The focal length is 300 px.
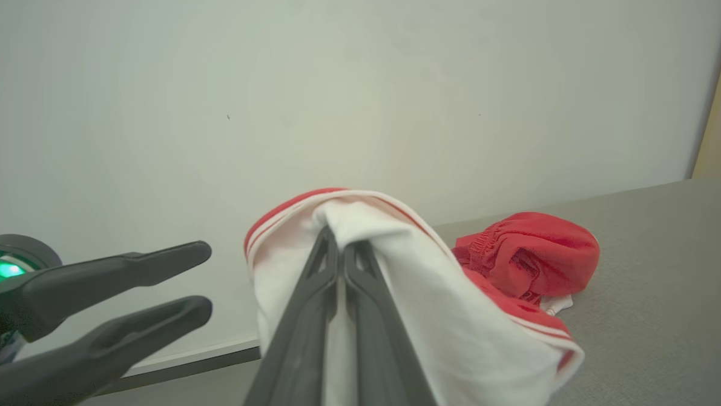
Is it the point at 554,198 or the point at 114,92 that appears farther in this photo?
the point at 554,198

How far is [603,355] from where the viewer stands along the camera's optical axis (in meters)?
0.25

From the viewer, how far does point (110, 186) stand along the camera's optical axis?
20.53 inches

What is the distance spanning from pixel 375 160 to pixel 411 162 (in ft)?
0.27

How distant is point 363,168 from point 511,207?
0.41 meters

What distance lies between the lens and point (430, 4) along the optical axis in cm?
57.2

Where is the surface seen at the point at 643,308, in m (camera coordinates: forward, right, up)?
(0.291, 0.290, -0.108)

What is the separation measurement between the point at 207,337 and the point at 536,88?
938 millimetres

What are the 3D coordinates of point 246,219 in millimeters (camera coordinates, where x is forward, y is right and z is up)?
(602, -235, -34)

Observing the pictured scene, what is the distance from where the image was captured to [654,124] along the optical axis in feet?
2.62

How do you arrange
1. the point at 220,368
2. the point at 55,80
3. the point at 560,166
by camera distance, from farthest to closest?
the point at 560,166, the point at 220,368, the point at 55,80

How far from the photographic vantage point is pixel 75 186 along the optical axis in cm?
50.5

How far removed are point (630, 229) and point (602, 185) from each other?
1.557 ft

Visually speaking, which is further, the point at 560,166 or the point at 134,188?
the point at 560,166

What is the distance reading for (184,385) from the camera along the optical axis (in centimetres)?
60.3

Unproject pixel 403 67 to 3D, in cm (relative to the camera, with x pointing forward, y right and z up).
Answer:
(59.7, 8.3, 26.2)

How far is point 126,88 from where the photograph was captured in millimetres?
489

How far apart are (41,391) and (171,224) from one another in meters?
0.57

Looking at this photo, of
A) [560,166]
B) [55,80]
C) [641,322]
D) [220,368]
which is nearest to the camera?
[641,322]

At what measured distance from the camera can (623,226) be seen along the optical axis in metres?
0.45

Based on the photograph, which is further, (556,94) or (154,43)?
(556,94)

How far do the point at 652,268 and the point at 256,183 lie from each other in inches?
24.48

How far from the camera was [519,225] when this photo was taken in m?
0.31
